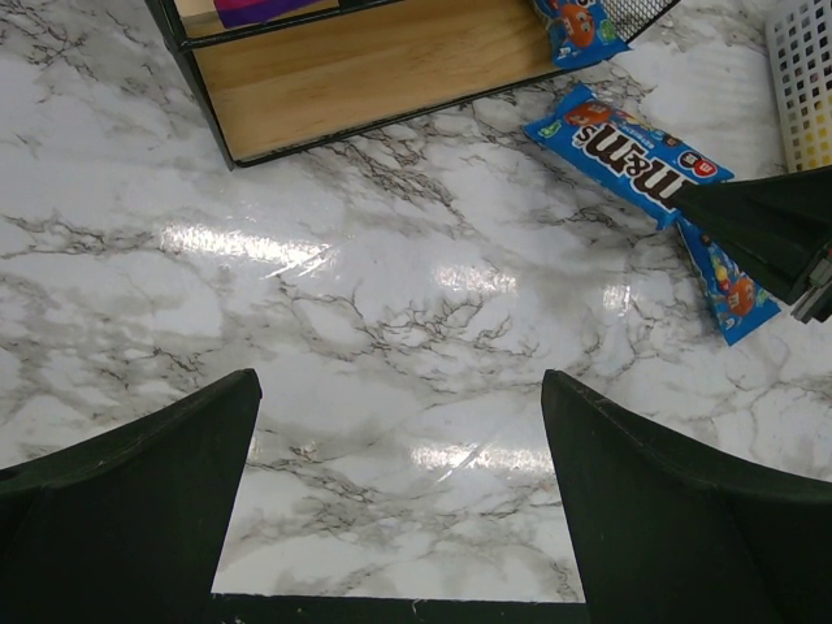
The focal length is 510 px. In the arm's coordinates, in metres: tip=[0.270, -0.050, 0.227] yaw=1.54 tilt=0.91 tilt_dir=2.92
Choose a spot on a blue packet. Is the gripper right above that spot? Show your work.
Blue packet: at (642, 163)
Where the gripper would land: (338, 348)
Offset right in the picture ≈ 0.181 m
Offset up in the picture ≈ 0.116 m
Picture right, in the arm's axes = (cos(yaw), sin(yaw)) = (cos(1.54), sin(1.54)) = (0.031, 1.000)
Picture up, in the arm's axes = (-sin(yaw), cos(yaw)) = (-1.000, 0.031)
Move = offset right × picture right + offset up × picture up = 0.181 × (0.031, 1.000) + 0.116 × (-1.000, 0.031) = (-0.110, 0.185) m
New position = tip + move = (0.270, -0.050) + (-0.110, 0.185) = (0.160, 0.135) m
Length of the move = √((-0.110)² + 0.185²) = 0.215 m
Lined up (within 0.02 m)? 0.215 ≥ 0.02, so no
